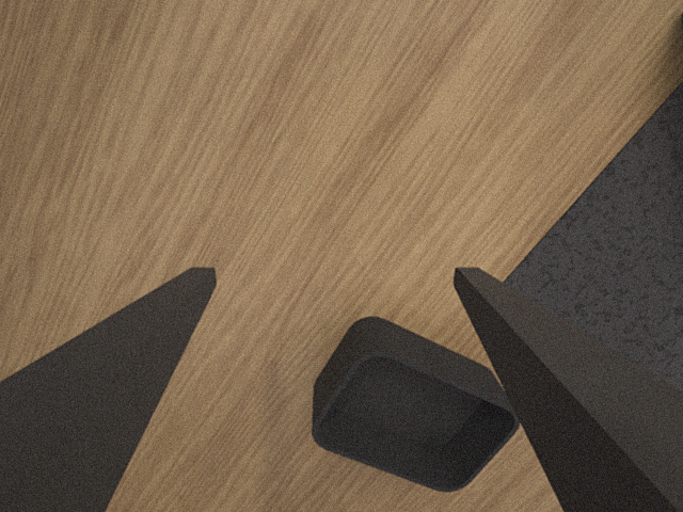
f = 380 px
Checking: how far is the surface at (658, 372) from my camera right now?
22.1 cm
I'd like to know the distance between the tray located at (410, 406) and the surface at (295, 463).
8.1 cm
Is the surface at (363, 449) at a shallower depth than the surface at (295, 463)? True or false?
true
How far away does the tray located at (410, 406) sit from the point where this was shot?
22.0 cm
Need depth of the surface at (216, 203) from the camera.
17.5 cm
